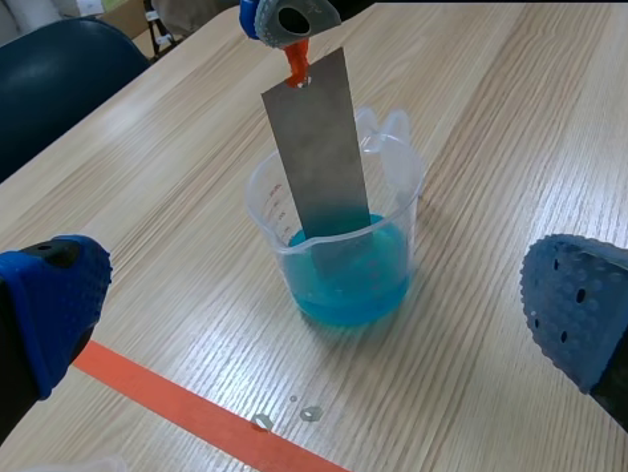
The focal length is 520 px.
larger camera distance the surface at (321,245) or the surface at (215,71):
the surface at (215,71)
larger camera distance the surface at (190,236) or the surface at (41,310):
the surface at (190,236)
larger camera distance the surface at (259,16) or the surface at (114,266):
the surface at (114,266)
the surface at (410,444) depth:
256 millimetres
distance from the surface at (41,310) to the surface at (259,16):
136 millimetres
